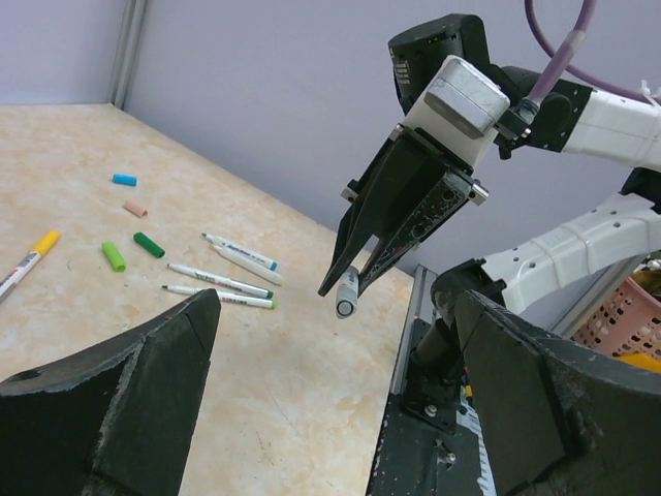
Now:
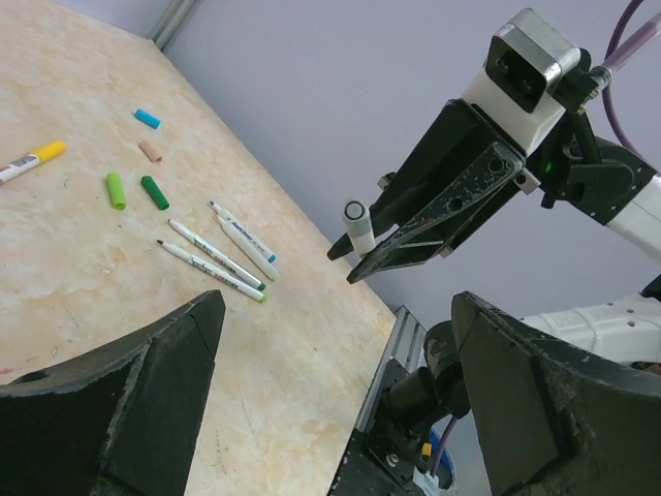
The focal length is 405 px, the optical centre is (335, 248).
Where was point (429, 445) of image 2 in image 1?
[468, 387]
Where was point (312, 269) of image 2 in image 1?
[317, 261]
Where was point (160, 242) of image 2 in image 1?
[165, 287]
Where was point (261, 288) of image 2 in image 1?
[270, 296]
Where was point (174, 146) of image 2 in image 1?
[156, 195]
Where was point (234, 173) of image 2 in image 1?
[220, 198]
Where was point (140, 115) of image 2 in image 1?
[118, 178]
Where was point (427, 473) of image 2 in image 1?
[470, 412]
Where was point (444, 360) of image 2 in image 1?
[450, 307]
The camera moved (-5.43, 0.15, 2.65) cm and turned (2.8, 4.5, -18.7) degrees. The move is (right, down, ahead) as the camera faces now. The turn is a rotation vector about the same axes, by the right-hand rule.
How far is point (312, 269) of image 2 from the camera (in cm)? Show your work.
Same point in image 1: (317, 261)
Lens distortion: small
Without the rotation = (317, 261) rotated by (-2.8, -4.5, 18.7) degrees = (279, 269)
Disparity in x = 279 - 312 = -33 px
Pixels from centre = 279 - 335 = -56 px
Depth = (focal length · move right - pixels from centre · move ahead) / disparity = (405 · (-5.43) - (-56) · 2.65) / (-33) = (-2199.15 - (-148.4)) / (-33) = -2050.75 / (-33) = 62.1 cm
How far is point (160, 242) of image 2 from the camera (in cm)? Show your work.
Same point in image 1: (165, 287)
Lens distortion: small
Without the rotation = (165, 287) rotated by (-2.8, -4.5, 18.7) degrees = (119, 244)
Disparity in x = 119 - 160 = -41 px
Pixels from centre = 119 - 335 = -216 px
Depth = (focal length · move right - pixels from centre · move ahead) / disparity = (405 · (-5.43) - (-216) · 2.65) / (-41) = (-2199.15 - (-572.4)) / (-41) = -1626.75 / (-41) = 39.7 cm
